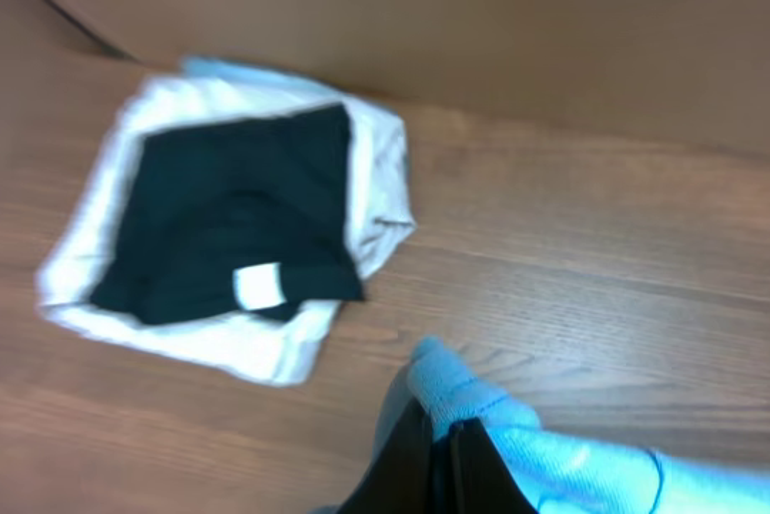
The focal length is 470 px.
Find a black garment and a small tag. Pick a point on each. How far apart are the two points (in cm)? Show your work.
Black garment: pixel (235, 206), depth ≈ 36.0 cm
Small tag: pixel (258, 293), depth ≈ 34.8 cm
Gap across the image ≈ 7.1 cm
Depth gap = 36.0 − 34.8 = 1.2 cm
Distance = √(gap across the image² + depth gap²) = √(7.1² + 1.2²) = 7.2 cm
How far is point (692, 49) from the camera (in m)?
0.354
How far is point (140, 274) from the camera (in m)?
0.339
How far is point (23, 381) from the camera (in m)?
0.445
